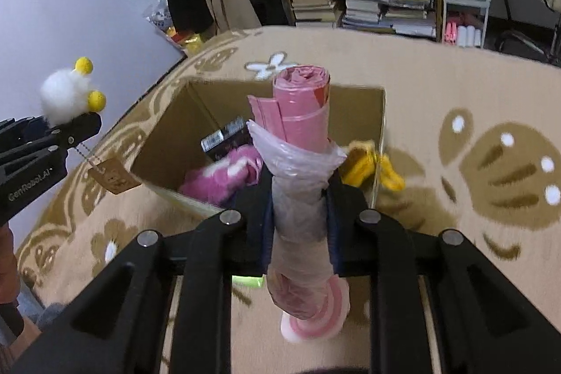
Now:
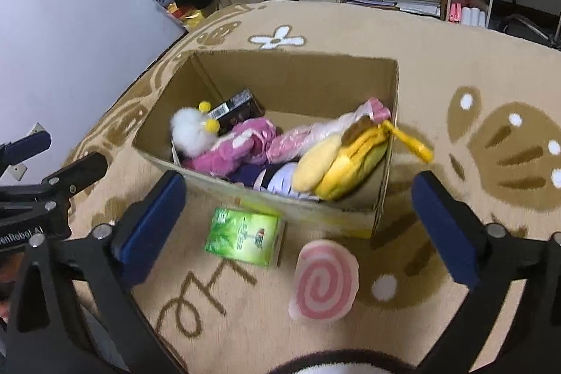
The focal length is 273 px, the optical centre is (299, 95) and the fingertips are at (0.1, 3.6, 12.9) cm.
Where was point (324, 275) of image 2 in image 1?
[315, 296]
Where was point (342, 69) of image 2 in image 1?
[333, 98]
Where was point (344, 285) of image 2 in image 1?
[335, 305]
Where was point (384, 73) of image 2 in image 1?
[373, 101]
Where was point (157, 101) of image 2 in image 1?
[155, 126]
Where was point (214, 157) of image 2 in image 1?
[209, 184]
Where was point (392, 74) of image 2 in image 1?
[379, 103]
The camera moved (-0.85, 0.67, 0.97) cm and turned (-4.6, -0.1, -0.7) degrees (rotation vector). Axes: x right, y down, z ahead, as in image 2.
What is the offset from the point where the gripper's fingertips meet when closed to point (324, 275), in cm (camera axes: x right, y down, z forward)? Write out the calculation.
In image 1: (315, 296)
Lens distortion: too large to triangulate
Depth ≈ 18.8 cm
Right of the camera ≈ 2.1 cm
Down from the camera ≈ 14.8 cm
From the fingertips = (right, down, depth) − fingertips = (2.1, 14.8, 18.8) − (0.1, 3.6, 12.9) = (2.0, 11.2, 5.9) cm
Between the fingers? no
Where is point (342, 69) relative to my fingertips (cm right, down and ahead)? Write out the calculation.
In image 1: (333, 98)
Lens distortion: small
Without the rotation = (333, 98) rotated by (4.6, 0.1, 0.7) degrees = (334, 76)
Shift in x = 334 − 342 = -8 px, too small to triangulate
Depth ≈ 27.1 cm
Right of the camera = (x − centre x) × depth / focal length = (342 − 299) × 27.1 / 273 = 4.3 cm
Down from the camera = (y − centre y) × depth / focal length = (69 − 95) × 27.1 / 273 = -2.6 cm
From the fingertips = (right, down, depth) − fingertips = (4.3, -2.6, 27.1) − (0.1, 3.6, 12.9) = (4.2, -6.2, 14.2) cm
Between the fingers? no
